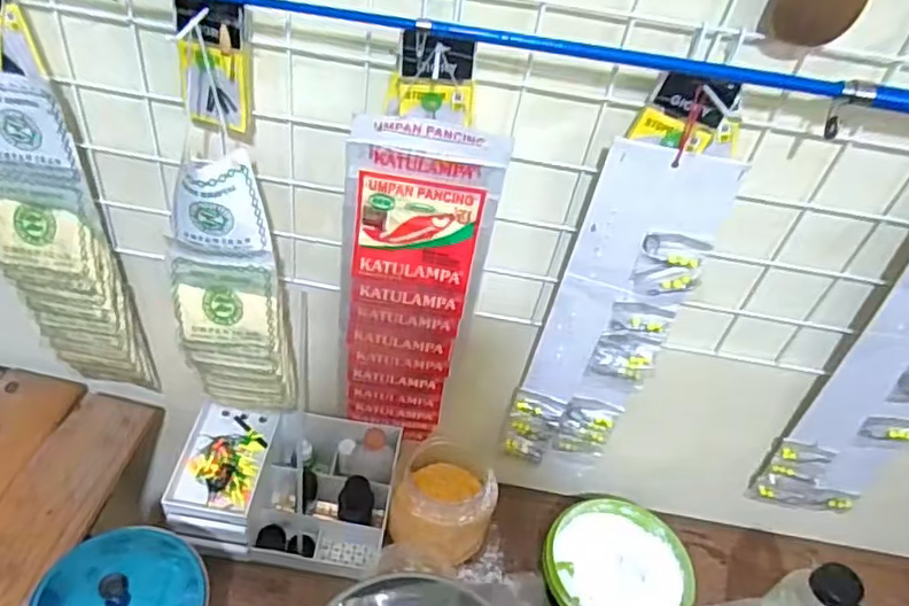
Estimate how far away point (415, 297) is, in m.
0.630
